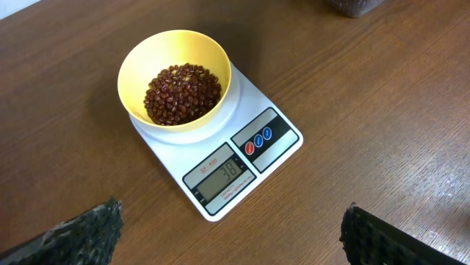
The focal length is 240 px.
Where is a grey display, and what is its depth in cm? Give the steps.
Position in the image: (222, 175)
Opposite edges: (202, 194), (236, 164)
Span in the image = √((236 - 202)² + (194 - 164)²) = 45 px
True span ≈ 5.2 cm
Depth = focal length × true span / span in the image = 240 × 5.2 / 45 = 27.7 cm
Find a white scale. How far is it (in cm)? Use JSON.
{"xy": [254, 107], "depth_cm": 30.4}
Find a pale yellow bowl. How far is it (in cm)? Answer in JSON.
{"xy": [140, 59], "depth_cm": 27.3}
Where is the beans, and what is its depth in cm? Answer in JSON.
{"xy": [182, 91], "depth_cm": 28.3}
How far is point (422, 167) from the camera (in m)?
0.296
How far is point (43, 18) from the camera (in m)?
0.402
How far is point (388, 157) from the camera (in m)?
0.301
